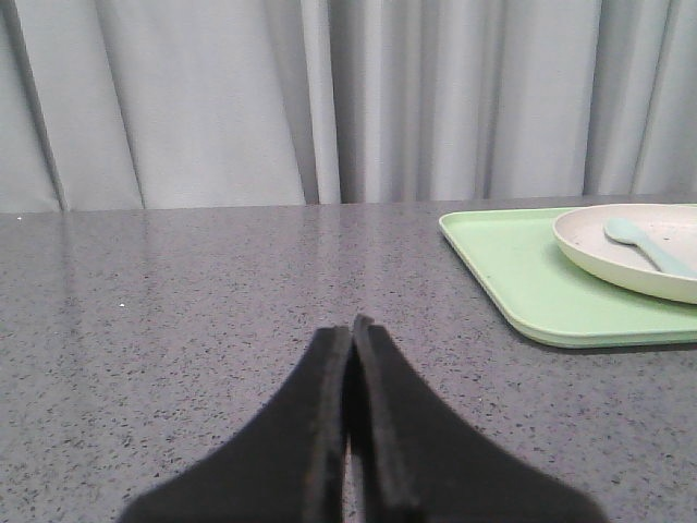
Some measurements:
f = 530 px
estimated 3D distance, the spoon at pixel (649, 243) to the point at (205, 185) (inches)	19
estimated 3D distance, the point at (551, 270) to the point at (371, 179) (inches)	11
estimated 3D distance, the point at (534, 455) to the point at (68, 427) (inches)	9
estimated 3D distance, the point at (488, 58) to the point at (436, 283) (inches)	13
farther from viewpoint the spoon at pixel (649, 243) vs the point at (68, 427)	spoon at pixel (649, 243)
